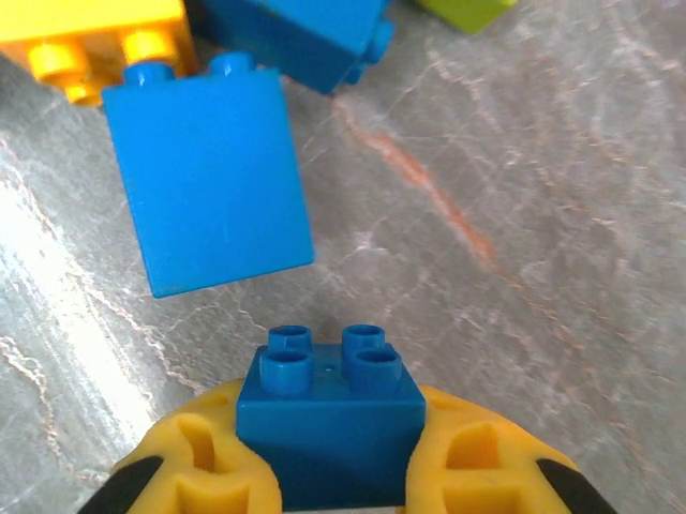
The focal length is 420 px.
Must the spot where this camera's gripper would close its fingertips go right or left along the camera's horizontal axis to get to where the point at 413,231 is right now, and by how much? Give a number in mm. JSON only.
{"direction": "right", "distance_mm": 19}

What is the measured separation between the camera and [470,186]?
12.7 cm

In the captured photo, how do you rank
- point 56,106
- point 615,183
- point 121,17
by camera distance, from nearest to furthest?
point 121,17, point 56,106, point 615,183

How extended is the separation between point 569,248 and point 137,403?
0.14m

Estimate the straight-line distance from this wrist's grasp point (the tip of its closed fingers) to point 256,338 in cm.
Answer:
3.5

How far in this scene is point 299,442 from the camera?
6.9 centimetres

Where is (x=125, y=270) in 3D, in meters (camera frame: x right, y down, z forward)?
(-0.055, 0.004, 0.104)

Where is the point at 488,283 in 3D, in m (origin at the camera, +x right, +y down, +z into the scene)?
(0.044, 0.009, 0.132)

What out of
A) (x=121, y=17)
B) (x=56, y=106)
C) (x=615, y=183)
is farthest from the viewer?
(x=615, y=183)

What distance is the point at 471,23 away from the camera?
11.2 cm

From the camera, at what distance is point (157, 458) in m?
0.06

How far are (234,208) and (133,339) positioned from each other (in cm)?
5.2

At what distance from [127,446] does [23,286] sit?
4.8 cm

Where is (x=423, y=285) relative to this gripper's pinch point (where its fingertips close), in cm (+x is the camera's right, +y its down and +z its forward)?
(2.3, -2.6, 3.3)

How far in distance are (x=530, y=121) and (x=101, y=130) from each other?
12.1cm

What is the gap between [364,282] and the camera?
12.1cm

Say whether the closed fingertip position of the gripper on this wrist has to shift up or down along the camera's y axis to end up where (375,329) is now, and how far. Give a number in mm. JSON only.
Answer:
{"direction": "up", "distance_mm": 19}

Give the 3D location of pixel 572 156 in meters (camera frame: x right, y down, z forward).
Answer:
(0.074, -0.032, 0.136)

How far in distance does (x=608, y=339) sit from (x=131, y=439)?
15.5 cm

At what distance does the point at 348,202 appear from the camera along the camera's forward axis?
0.386 ft

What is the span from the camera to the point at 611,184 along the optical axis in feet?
0.46

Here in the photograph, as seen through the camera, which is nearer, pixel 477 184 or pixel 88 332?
pixel 88 332

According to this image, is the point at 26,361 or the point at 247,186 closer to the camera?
the point at 247,186

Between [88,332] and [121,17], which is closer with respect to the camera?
[121,17]

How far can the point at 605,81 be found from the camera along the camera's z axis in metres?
0.14

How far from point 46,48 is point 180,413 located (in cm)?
6.6

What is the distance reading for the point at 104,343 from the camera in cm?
10.4
